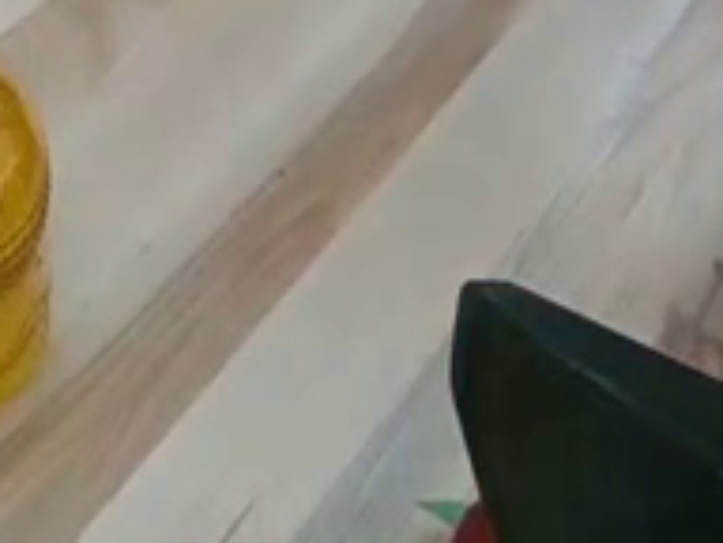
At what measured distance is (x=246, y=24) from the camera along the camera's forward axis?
42.5cm

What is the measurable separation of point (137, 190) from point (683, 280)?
0.170m

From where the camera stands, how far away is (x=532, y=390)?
0.322 feet

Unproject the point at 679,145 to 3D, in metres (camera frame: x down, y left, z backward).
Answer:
(-0.043, -0.101, -0.437)

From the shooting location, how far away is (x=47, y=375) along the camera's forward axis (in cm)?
34.8

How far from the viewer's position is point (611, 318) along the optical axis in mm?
399

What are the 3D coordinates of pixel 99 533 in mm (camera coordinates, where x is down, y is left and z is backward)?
(71, 71, -331)

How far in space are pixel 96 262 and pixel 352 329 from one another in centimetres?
7.9

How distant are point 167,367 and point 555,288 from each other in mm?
123

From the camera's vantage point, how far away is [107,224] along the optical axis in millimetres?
376

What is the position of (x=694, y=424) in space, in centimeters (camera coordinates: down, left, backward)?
(0.9, -2.0, -8.5)

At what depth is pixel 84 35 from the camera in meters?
0.408

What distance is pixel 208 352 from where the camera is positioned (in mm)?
363

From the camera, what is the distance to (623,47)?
45.3 centimetres

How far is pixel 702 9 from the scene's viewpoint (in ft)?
1.541

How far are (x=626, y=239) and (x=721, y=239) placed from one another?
0.030 m
